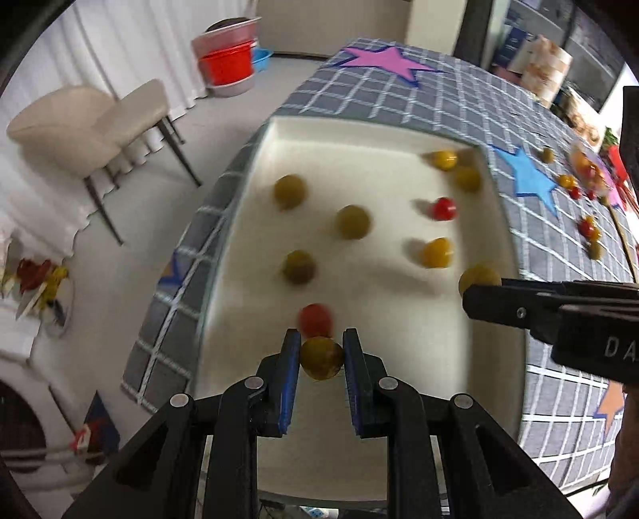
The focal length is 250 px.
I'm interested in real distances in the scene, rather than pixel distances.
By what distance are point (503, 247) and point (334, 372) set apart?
0.156 metres

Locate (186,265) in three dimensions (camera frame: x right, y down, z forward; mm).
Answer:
(-110, -6, 179)

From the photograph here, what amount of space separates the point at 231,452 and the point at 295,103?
0.332 m

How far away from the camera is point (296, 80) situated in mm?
1229

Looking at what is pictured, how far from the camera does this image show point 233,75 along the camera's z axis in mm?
1052

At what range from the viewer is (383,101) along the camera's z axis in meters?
0.261

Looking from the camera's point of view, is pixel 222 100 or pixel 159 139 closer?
pixel 159 139

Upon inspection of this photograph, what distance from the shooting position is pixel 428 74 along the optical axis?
1.020 ft

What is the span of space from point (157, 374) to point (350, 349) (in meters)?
0.151

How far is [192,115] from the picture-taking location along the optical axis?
44.66 inches

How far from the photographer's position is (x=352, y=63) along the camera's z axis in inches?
12.26

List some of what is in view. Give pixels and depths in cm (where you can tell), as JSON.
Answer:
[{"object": "yellow fruit", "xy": [322, 357], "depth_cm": 11.0}, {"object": "fruit bowl", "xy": [587, 170]}, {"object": "beige chair", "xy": [92, 120]}, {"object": "white tray", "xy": [360, 132], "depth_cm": 20.5}]

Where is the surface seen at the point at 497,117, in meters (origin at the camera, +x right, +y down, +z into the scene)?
(0.289, -0.254, 0.267)

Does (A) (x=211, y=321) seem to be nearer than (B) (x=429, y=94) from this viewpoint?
Yes

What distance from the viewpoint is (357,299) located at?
16.3cm

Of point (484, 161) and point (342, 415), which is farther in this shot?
point (484, 161)

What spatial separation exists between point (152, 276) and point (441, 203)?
949 mm

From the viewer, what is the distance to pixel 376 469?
12.1 centimetres
